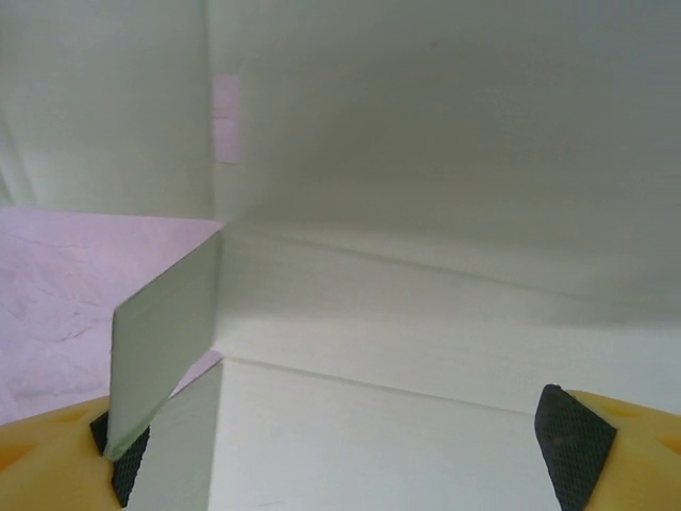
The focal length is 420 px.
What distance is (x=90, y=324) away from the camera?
0.19m

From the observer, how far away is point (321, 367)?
15.8cm

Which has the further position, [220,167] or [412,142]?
[220,167]

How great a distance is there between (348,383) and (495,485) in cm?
6.4

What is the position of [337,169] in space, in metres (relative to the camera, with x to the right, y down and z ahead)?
(0.001, -0.028, 0.135)

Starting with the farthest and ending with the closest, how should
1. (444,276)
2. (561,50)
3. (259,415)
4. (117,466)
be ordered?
1. (259,415)
2. (444,276)
3. (561,50)
4. (117,466)

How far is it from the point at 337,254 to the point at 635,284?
8.9 cm

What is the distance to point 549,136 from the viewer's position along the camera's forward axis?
11.5 centimetres

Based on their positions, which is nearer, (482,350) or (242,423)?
(482,350)

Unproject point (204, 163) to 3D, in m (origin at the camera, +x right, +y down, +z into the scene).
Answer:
(-0.047, -0.033, 0.148)

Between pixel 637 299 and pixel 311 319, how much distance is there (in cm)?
10.3

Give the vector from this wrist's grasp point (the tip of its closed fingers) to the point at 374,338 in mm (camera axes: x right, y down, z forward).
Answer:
(12, -6, 55)

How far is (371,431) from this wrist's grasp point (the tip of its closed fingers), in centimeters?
7.5

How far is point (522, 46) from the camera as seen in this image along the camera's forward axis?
0.11 meters

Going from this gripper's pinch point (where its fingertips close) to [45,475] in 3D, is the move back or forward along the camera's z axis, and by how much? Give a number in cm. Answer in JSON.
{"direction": "back", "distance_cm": 2.9}

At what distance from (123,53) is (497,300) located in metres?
0.15

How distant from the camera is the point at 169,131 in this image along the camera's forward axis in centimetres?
14.9

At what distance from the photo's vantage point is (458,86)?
119mm

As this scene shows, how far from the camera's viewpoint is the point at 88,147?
161 millimetres

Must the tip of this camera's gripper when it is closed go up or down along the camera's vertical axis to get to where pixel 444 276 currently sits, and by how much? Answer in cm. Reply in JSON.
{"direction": "up", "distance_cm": 2.9}

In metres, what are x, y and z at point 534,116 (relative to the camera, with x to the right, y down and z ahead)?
(0.055, -0.039, 0.115)

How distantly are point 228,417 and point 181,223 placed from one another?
3.34 inches

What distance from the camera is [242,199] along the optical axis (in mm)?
148

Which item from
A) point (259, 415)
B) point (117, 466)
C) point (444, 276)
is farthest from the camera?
point (259, 415)

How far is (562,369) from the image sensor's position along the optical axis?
0.13 meters

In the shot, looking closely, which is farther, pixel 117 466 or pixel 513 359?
pixel 513 359

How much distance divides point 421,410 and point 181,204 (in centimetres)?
11.6
